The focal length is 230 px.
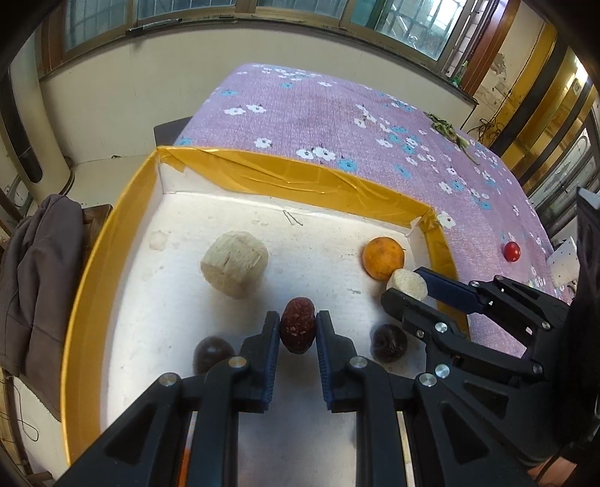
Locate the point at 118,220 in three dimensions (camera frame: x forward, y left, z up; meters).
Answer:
(0.100, 0.100, 0.021)

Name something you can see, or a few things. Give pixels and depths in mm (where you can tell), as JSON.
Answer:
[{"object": "yellow-rimmed box", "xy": [263, 174], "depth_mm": 155}, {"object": "dark red wrinkled date", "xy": [297, 329], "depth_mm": 109}, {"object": "larger pale cylinder chunk", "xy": [234, 264], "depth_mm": 114}, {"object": "grey garment", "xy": [41, 270]}, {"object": "orange", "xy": [383, 257], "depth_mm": 151}]

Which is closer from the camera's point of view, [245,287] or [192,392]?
[192,392]

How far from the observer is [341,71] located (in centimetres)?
83.6

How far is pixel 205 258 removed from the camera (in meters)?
0.113

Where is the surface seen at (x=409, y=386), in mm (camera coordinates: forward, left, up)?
(64, -39, -45)

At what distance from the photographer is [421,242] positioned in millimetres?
183

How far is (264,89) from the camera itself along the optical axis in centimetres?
29.8

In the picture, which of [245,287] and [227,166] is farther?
[227,166]

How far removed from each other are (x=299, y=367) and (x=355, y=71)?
1245 millimetres

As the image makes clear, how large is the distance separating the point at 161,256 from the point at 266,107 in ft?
0.832

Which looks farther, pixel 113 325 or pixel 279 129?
pixel 279 129

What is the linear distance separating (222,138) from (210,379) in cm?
22.7

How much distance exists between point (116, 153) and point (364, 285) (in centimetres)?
173.8

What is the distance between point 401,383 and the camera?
66 mm

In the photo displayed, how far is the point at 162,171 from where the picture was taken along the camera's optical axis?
0.137 metres

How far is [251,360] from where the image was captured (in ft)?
0.253

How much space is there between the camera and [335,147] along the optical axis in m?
0.251
